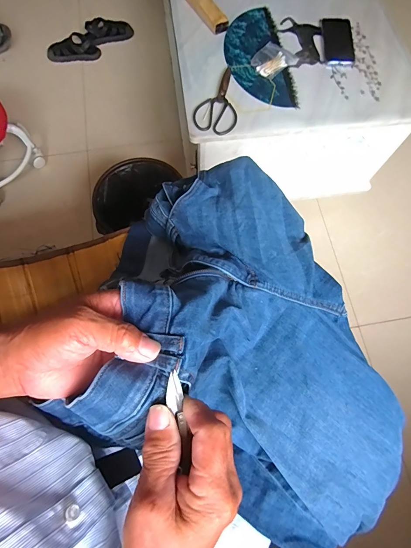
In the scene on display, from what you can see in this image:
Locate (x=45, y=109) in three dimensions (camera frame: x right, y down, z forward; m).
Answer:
(-0.648, -0.668, 1.215)

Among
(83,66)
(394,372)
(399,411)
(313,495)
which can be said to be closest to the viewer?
(313,495)

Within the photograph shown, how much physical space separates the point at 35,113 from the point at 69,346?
4.373ft

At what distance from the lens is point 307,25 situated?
81.3cm

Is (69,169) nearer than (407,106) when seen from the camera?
No

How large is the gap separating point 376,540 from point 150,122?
1.52 m

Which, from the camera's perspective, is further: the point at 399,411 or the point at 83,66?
the point at 83,66

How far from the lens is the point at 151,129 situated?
1123mm

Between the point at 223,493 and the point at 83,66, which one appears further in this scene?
the point at 83,66

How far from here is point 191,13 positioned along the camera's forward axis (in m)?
0.81

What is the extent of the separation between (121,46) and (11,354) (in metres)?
1.53

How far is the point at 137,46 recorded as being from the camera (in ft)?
4.29

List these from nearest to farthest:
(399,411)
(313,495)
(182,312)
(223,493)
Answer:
1. (223,493)
2. (182,312)
3. (313,495)
4. (399,411)

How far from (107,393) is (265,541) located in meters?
0.27

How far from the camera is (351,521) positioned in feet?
1.10

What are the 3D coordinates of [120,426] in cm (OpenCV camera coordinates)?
(-7.3, 13.1, 25.6)

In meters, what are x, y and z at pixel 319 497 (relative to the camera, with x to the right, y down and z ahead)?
(0.125, 0.245, 0.330)

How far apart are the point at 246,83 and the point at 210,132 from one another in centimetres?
18.2

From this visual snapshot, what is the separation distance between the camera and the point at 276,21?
0.82 m

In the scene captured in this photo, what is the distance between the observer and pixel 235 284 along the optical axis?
37.1 cm

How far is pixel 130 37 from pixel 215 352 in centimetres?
155.5

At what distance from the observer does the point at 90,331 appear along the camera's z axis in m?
0.23

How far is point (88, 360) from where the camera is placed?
267 mm
